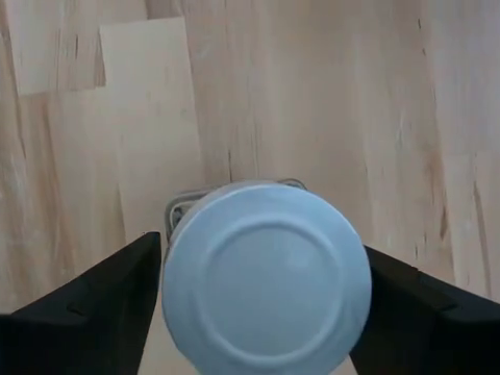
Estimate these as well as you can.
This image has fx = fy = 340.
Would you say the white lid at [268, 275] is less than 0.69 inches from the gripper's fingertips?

no

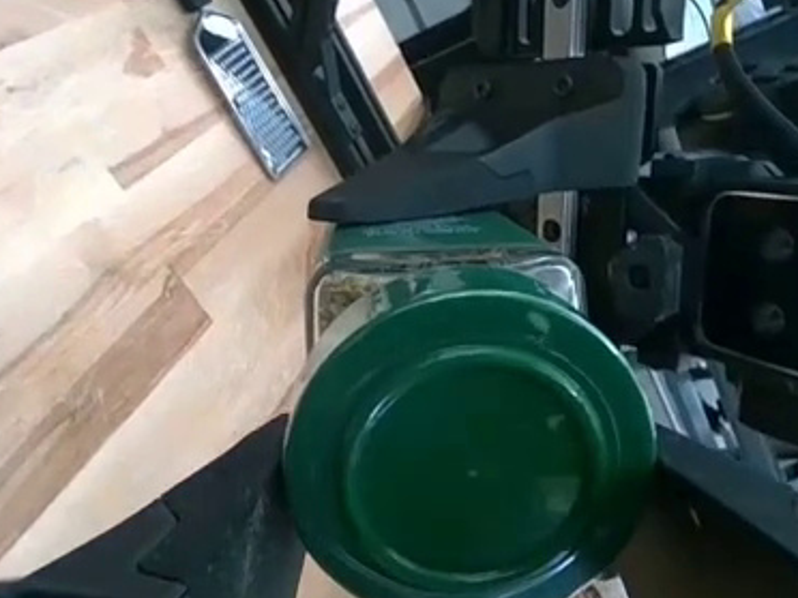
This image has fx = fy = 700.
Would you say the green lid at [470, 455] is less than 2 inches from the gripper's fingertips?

yes

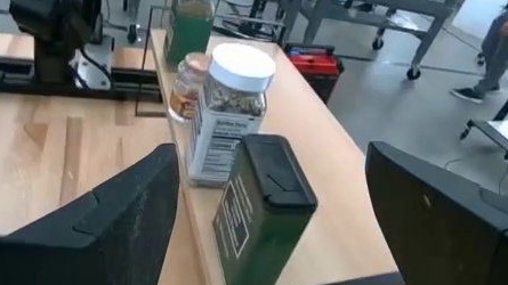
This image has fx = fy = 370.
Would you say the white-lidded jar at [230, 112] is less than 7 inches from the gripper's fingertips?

yes

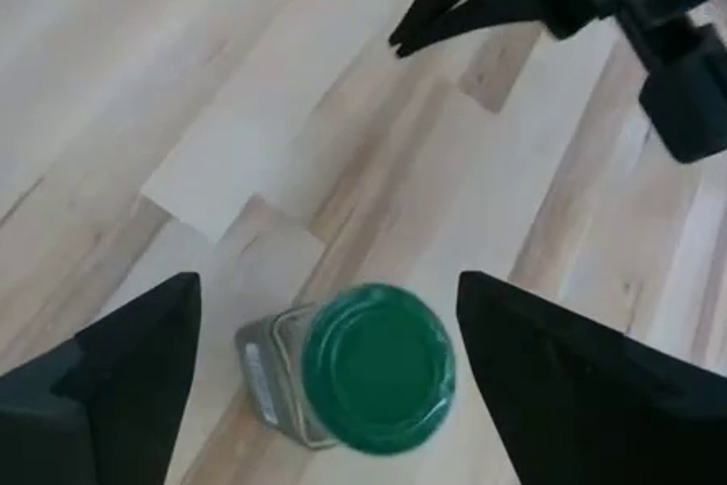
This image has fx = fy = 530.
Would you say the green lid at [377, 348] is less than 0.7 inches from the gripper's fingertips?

no

